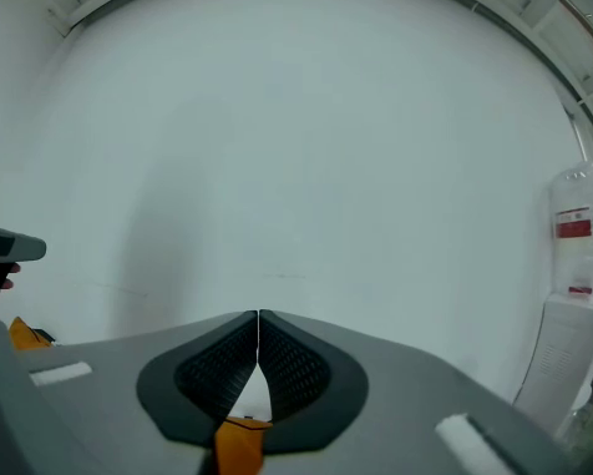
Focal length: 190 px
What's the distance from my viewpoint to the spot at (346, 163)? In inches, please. It's roughly 15.9 in from the lens.
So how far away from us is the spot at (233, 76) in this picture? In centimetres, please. 39.4 cm.
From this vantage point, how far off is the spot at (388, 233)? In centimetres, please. The depth is 40.5 cm.
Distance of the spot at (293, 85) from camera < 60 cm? yes
